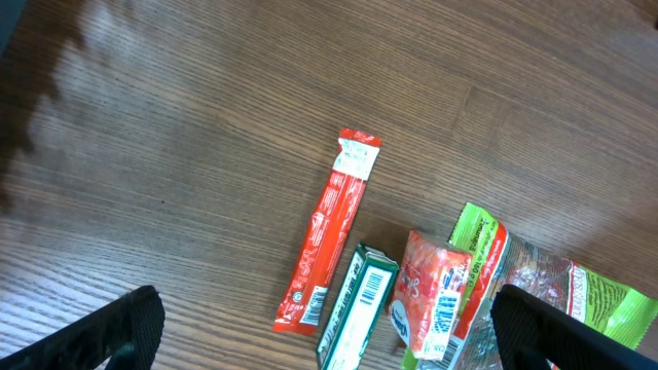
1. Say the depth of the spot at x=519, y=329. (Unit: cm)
8.2 cm
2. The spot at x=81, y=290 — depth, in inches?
8.8 in
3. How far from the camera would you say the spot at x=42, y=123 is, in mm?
206 mm
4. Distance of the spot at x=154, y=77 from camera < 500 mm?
Yes
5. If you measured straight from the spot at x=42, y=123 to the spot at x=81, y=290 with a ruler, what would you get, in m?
0.111 m
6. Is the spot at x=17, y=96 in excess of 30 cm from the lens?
No
